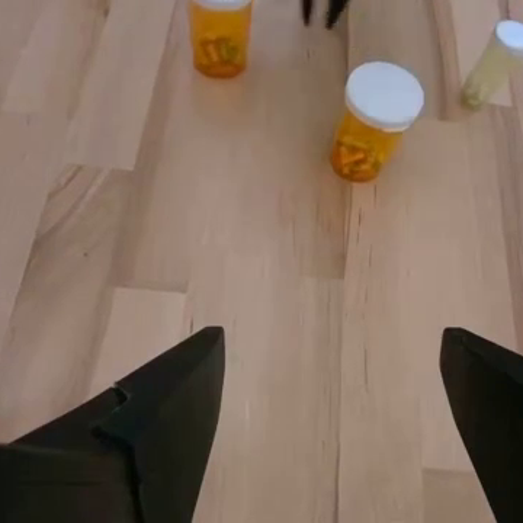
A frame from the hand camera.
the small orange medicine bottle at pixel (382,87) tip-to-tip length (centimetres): 7.4
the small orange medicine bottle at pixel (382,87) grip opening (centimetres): 3.7
